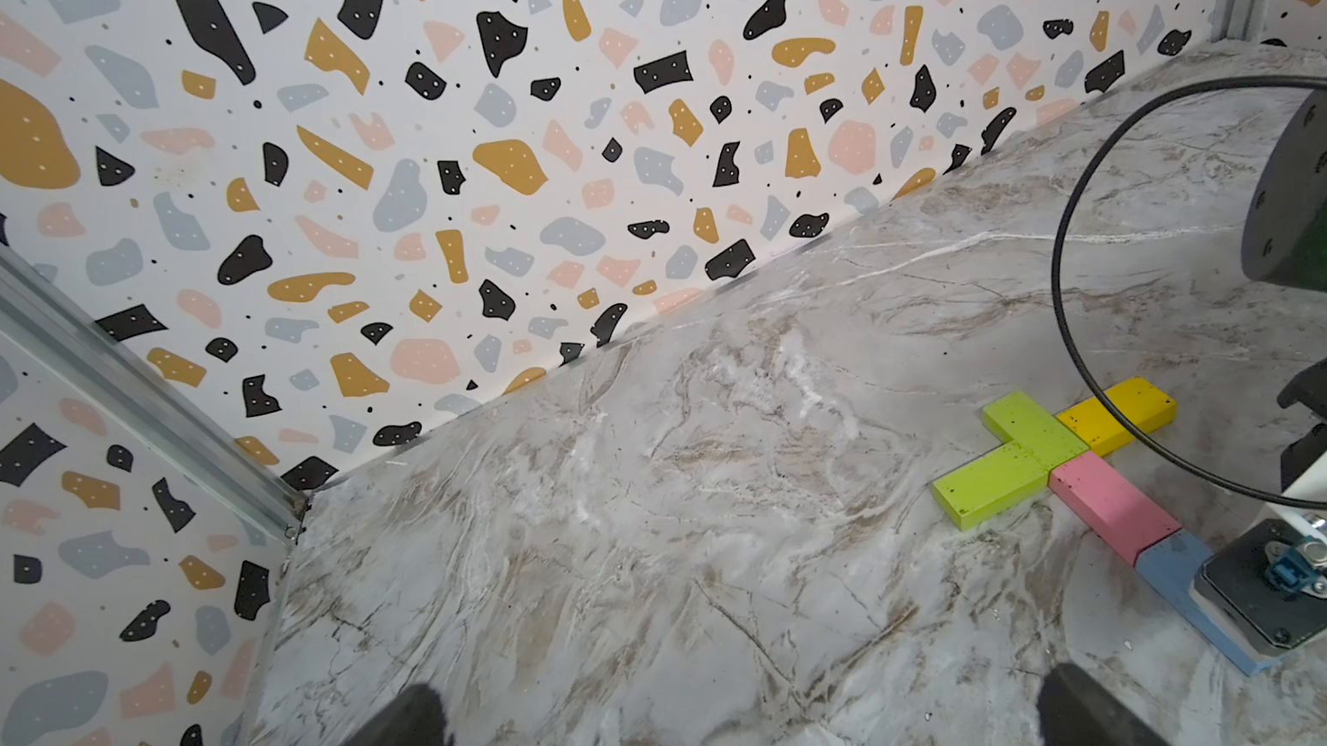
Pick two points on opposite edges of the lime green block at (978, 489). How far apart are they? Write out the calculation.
Actual size ≈ 6.4 cm
Endpoints: (944, 508), (1038, 459)
Size in pixels = √((1038 - 944)² + (508 - 459)²) = 106 px
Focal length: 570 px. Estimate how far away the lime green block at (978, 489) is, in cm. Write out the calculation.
Depth = focal length × actual size / size in pixels = 570 × 6.4 / 106 = 34.4 cm
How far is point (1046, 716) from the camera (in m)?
0.09
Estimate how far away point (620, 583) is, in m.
0.38
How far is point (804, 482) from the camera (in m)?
0.40
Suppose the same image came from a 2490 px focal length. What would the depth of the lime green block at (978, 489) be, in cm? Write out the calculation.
Depth = focal length × actual size / size in pixels = 2490 × 6.4 / 106 = 150.3 cm
